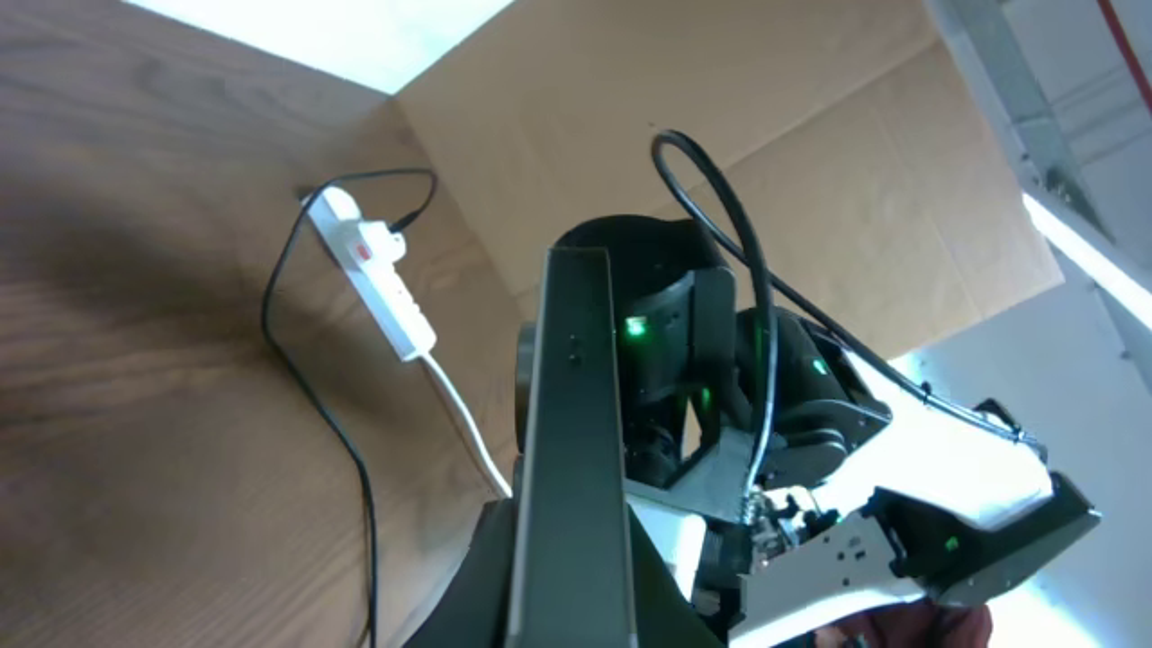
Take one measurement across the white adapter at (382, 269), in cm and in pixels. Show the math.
Real size ≈ 20.4 cm
Opposite edges: (329, 187), (432, 345)
Size in pixels = sqrt((432 - 329)^2 + (345 - 187)^2) = 189 px
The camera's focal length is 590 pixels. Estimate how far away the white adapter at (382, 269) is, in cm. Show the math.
Distance = focal length * real size / size in pixels = 590 * 20.4 / 189 = 63.7 cm
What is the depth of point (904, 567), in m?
0.409
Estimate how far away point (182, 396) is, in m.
0.389
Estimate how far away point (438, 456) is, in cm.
61.9
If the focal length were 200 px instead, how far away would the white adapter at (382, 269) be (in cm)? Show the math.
Distance = focal length * real size / size in pixels = 200 * 20.4 / 189 = 21.6 cm
